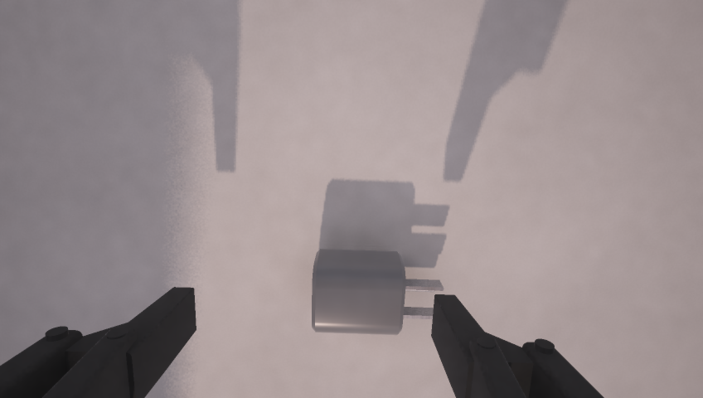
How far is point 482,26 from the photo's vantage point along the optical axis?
0.458 feet

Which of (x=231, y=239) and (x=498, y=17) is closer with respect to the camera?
(x=498, y=17)

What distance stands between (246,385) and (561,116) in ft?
0.617

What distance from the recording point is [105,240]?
0.161 meters

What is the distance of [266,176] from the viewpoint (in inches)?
6.07

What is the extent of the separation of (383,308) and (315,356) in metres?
0.057

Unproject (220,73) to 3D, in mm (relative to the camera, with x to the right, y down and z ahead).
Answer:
(-51, -49, 144)

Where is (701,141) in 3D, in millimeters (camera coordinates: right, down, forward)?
(144, -24, 150)

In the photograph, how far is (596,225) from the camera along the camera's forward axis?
0.159m

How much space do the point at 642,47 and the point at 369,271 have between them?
0.136 m

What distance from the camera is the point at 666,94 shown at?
0.145 metres

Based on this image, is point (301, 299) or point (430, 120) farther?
point (301, 299)

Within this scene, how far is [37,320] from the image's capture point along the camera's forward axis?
17.1 centimetres

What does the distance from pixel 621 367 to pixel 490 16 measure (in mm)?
174

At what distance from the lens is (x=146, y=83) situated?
0.145 metres

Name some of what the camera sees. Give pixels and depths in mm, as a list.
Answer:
- charger (364, 292): 138 mm

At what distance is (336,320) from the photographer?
5.56 inches
